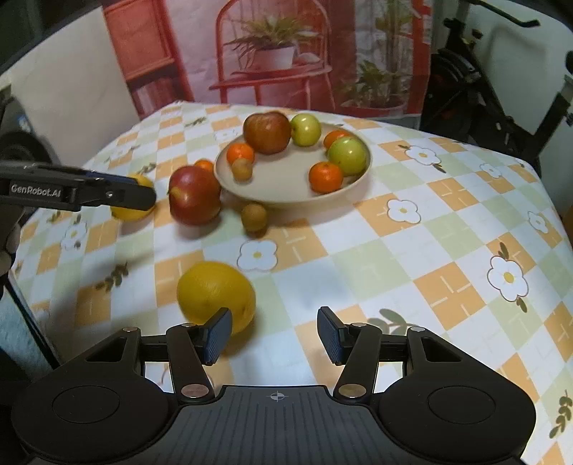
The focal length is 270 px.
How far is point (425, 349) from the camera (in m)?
0.077
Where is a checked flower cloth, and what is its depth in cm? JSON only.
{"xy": [448, 250], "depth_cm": 22.6}
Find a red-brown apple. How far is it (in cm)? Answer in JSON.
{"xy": [267, 132], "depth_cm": 32.1}
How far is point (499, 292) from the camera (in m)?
0.186
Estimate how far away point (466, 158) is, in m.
0.327
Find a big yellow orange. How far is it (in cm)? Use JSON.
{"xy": [216, 297], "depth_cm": 15.2}
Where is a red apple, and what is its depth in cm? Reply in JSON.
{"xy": [194, 195], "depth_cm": 25.7}
